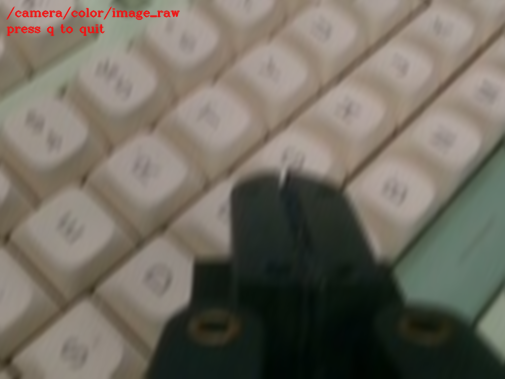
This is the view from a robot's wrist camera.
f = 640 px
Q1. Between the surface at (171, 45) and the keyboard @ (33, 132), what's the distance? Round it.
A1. ~4 cm

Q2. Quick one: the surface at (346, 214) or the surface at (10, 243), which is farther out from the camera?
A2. the surface at (10, 243)

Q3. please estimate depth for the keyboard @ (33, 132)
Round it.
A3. Estimated at 12 cm.

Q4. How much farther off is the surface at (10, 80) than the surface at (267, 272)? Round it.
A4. My estimate is 6 cm.

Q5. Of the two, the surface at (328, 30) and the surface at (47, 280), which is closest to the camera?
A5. The surface at (47, 280), it seems.

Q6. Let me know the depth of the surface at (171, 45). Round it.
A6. About 14 cm from the camera.

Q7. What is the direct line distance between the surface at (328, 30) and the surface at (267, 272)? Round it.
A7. I get 9 cm.

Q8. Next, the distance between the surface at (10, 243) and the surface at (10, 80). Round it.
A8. They're about 4 cm apart.

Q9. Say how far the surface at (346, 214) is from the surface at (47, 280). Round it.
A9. ~6 cm

